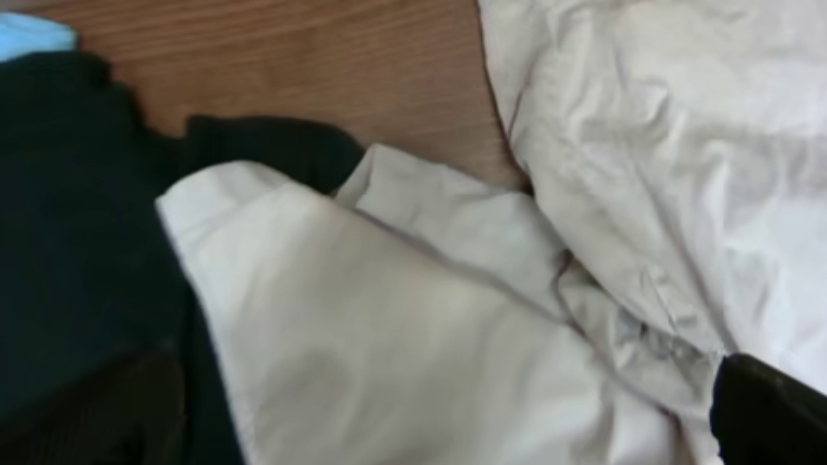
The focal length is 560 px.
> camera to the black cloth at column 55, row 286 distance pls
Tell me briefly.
That's 12.4 inches.
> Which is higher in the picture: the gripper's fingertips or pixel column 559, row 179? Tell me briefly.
In the picture, pixel column 559, row 179 appears higher than the gripper's fingertips.
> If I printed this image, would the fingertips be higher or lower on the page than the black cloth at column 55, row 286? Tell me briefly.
In the image, the fingertips appear lower than the black cloth at column 55, row 286.
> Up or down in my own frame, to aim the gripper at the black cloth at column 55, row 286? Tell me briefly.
Go down.
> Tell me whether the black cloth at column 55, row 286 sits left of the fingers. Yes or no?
yes
